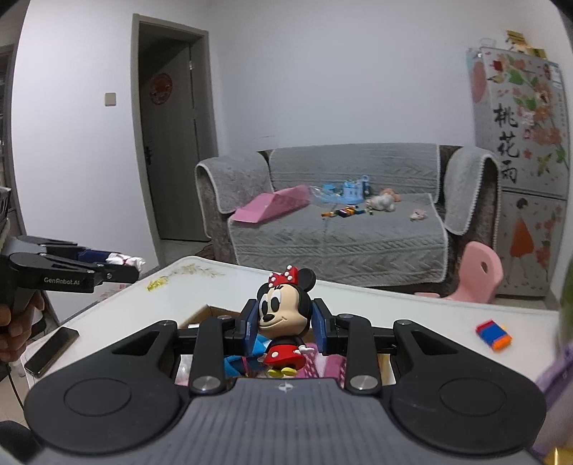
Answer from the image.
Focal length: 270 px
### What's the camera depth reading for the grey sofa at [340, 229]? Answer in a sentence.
The grey sofa at [340, 229] has a depth from the camera of 4.0 ft.

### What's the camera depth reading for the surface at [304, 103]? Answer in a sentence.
The surface at [304, 103] lies at roughly 5.6 ft from the camera.

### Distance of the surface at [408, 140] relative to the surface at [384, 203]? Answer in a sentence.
In the real scene, the surface at [384, 203] and the surface at [408, 140] are separated by 1.9 ft, point to point.

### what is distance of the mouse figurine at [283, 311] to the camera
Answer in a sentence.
The range from the camera to the mouse figurine at [283, 311] is 0.4 ft.

